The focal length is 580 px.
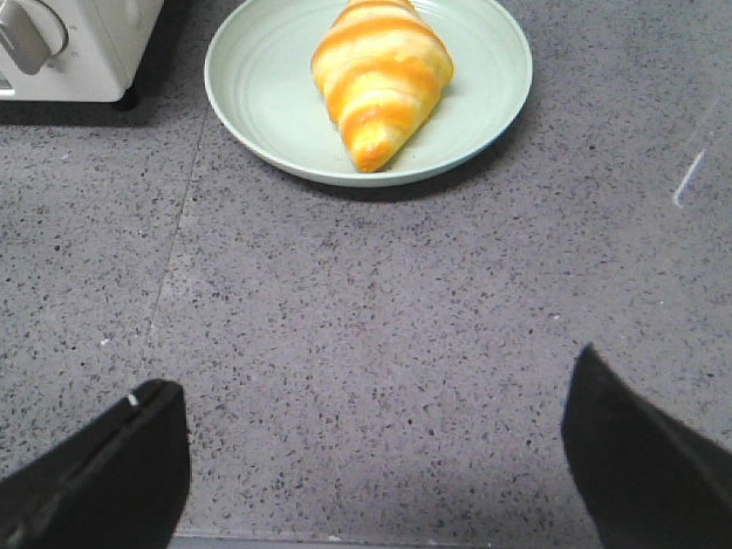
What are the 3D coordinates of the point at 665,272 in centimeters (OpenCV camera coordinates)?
(15.2, -0.1, 29.6)

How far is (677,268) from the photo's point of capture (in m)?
0.297

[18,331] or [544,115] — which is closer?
[18,331]

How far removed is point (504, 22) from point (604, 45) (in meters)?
0.079

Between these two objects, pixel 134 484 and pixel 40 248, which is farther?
pixel 40 248

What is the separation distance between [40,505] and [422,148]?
0.294 meters

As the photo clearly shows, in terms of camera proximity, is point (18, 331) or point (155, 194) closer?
point (18, 331)

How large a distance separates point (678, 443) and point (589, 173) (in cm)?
27.4

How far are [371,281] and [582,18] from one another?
263 mm

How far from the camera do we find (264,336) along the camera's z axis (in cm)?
28.2

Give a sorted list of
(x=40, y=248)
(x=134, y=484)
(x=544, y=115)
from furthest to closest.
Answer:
(x=544, y=115), (x=40, y=248), (x=134, y=484)

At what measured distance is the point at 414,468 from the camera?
0.814 ft

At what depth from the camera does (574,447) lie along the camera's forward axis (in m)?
0.112

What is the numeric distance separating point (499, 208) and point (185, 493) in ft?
0.802

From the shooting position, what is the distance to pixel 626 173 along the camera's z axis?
33.2 cm

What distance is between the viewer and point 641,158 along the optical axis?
13.28 inches

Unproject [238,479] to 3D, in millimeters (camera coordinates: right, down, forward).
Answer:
(-54, 87, 247)

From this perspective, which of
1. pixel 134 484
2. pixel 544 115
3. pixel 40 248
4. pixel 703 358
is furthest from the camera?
pixel 544 115

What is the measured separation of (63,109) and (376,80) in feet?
0.675

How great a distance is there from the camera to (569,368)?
270 millimetres

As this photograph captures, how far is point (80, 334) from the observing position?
0.284 meters

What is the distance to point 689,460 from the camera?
0.262 ft

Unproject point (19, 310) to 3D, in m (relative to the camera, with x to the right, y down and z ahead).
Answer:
(-0.174, 0.018, 0.292)
